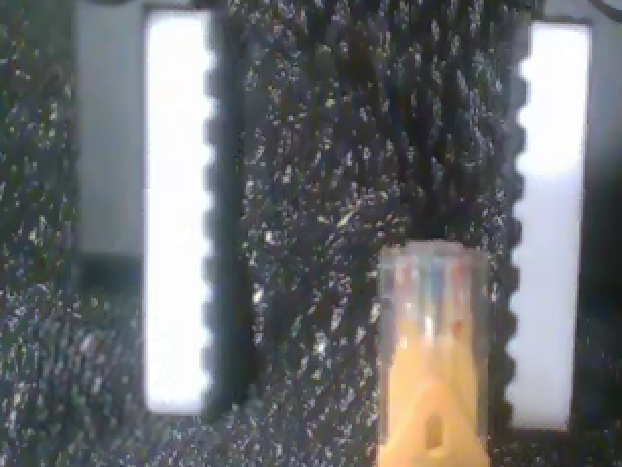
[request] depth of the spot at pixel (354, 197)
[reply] 38.9 centimeters
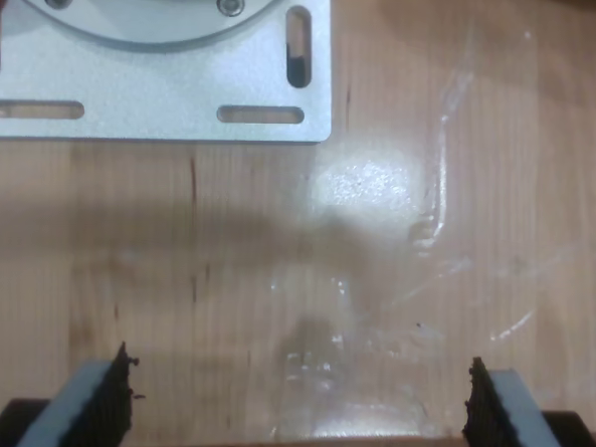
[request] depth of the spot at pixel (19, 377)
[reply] 22.3 centimeters
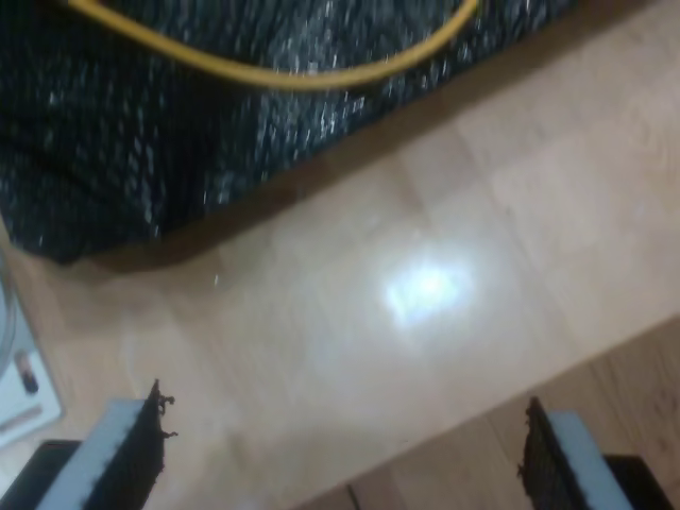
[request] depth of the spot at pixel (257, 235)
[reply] 42.9 centimeters
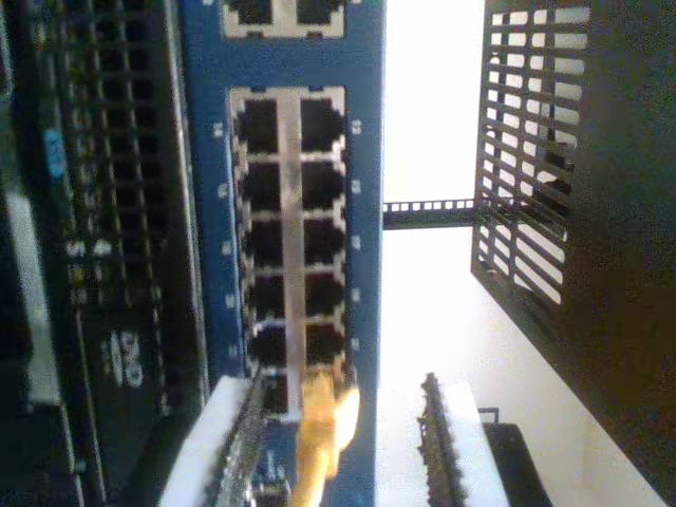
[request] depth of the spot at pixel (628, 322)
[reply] 34.5 centimeters
